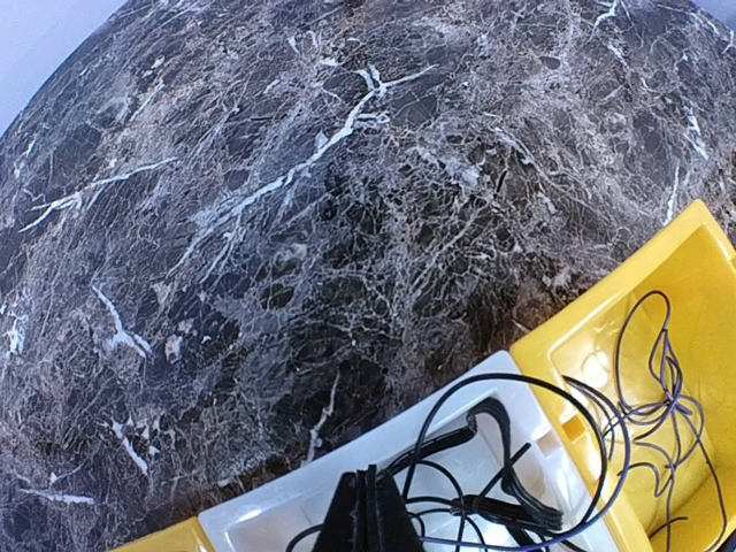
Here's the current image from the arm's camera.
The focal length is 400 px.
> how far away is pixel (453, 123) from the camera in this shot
0.236 m.
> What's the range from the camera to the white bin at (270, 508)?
0.110 m.
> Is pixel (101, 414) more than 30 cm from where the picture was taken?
No.
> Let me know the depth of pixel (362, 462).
0.114 m.
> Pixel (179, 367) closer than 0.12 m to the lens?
No.
